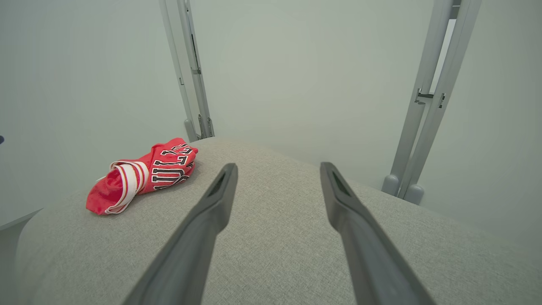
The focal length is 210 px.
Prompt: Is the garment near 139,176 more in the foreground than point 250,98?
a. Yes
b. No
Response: a

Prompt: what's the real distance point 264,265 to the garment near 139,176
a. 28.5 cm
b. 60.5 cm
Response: a

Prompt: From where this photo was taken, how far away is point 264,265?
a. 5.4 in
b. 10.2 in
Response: b

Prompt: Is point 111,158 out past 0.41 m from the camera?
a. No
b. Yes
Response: b

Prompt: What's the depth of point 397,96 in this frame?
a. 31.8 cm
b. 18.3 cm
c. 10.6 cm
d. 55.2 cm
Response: d

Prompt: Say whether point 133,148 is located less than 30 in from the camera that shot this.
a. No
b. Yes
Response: a

